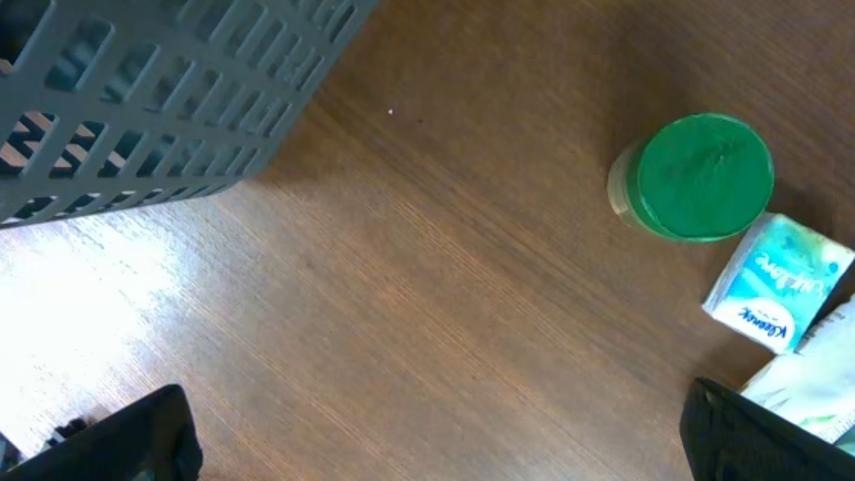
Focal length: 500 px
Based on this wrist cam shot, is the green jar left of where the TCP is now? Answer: no
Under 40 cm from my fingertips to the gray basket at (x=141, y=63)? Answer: yes
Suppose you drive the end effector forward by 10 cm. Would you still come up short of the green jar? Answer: yes
